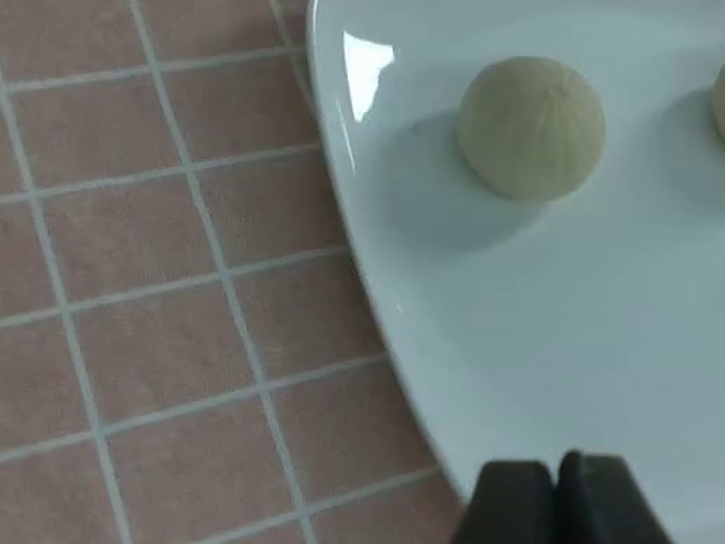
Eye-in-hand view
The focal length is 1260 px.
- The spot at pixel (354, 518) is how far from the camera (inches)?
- Looks like 15.1 inches.
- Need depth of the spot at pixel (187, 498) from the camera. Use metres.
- Somewhere near 0.376 metres.
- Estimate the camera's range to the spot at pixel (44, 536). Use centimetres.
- Roughly 36.2 centimetres from the viewpoint.
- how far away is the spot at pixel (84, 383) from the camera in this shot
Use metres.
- It's 0.385 metres away.
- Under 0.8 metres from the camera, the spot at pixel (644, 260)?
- yes
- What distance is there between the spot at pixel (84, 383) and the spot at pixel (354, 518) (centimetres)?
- They're about 8.8 centimetres apart.
